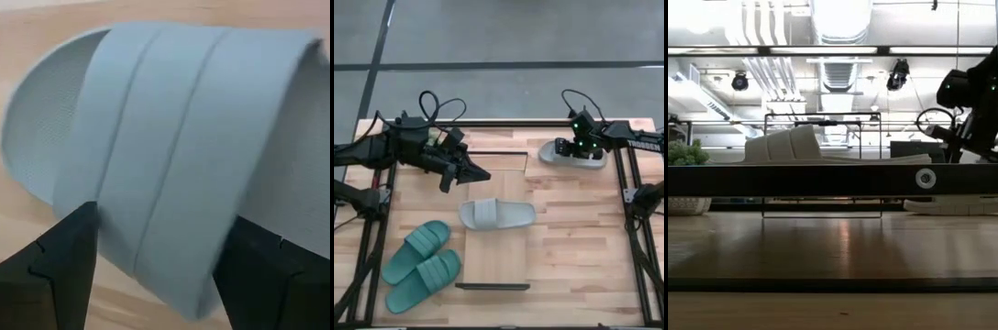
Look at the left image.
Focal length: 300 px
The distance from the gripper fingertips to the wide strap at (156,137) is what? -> about 3.1 centimeters
